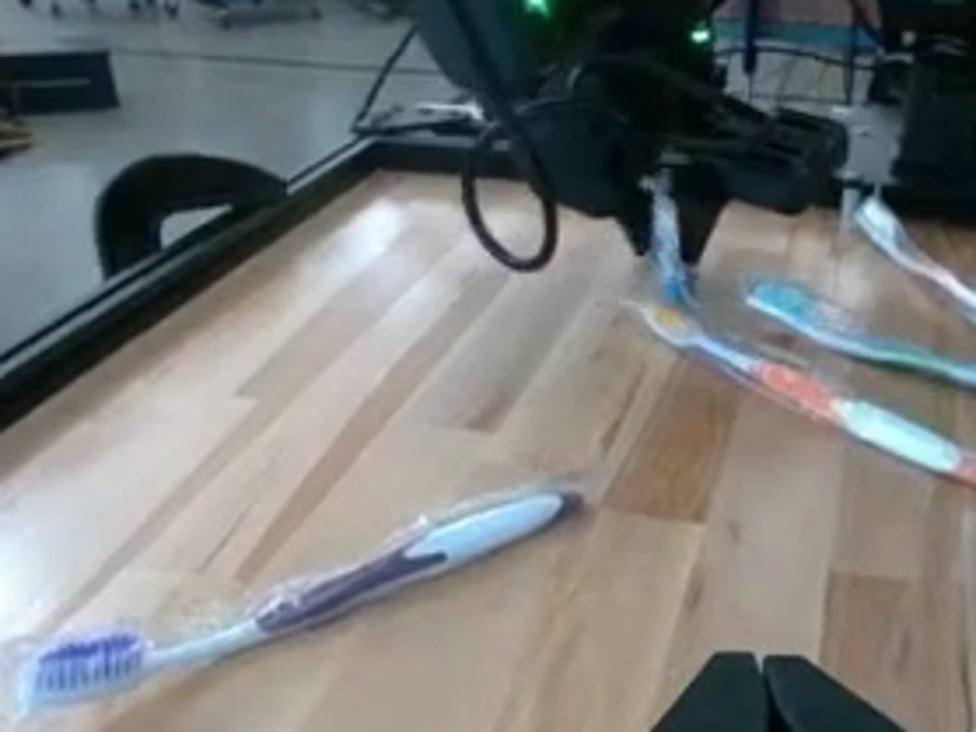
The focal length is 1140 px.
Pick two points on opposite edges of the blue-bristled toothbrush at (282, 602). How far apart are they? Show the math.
Actual size ≈ 18.7 cm
Edges: (19, 691), (583, 502)
Size in pixels = √((583 - 19)² + (691 - 502)²) = 595 px
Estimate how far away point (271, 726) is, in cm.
31.1
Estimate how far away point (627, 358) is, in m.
0.51
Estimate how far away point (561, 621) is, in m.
0.35
